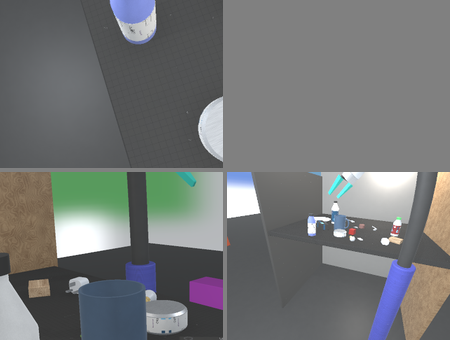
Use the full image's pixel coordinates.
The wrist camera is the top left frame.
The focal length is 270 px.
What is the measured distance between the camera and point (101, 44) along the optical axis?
1.295 ft

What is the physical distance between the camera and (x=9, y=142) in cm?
120.3

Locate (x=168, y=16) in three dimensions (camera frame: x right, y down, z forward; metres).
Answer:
(0.080, -0.095, 0.382)

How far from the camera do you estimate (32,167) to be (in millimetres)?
1166

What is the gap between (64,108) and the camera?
3.867 ft

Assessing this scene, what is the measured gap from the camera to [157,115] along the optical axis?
0.365m

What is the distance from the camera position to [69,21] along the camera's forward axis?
1234mm

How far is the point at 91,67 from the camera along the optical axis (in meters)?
1.183

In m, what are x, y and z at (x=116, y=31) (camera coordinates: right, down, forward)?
(0.007, -0.077, 0.393)

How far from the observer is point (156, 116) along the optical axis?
1.197ft

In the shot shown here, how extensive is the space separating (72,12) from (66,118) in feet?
1.604

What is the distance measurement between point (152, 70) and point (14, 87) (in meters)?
1.006

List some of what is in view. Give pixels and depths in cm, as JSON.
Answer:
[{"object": "bottle", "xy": [133, 3], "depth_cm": 27.5}]
